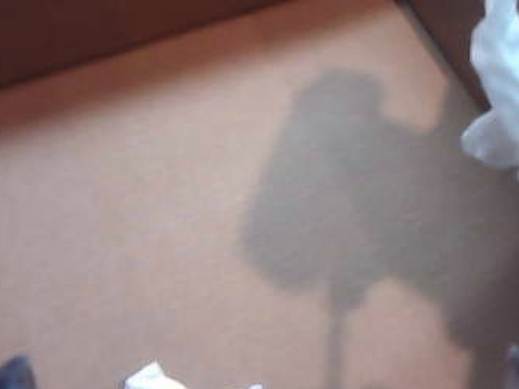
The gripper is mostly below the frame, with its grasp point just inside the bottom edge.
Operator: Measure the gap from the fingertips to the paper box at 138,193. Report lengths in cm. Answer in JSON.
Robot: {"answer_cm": 15}
